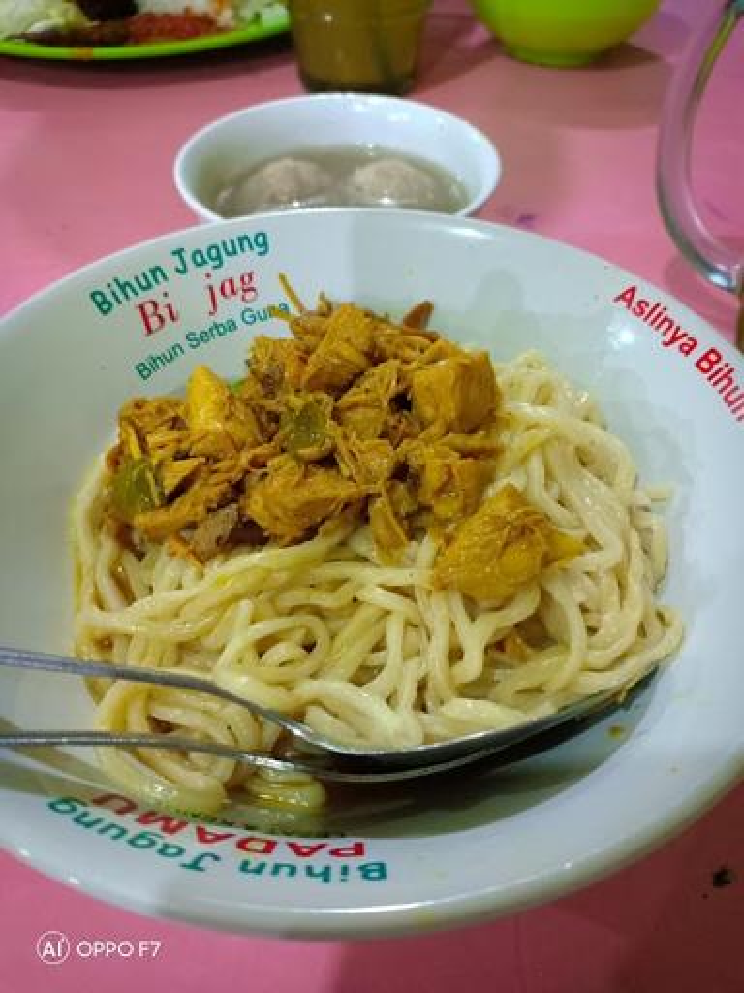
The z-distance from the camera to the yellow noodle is 351mm.
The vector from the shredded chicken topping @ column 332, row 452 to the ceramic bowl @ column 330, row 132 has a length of 189mm.
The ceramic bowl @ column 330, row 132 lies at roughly 497mm from the camera.
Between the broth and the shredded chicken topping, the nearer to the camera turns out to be the shredded chicken topping.
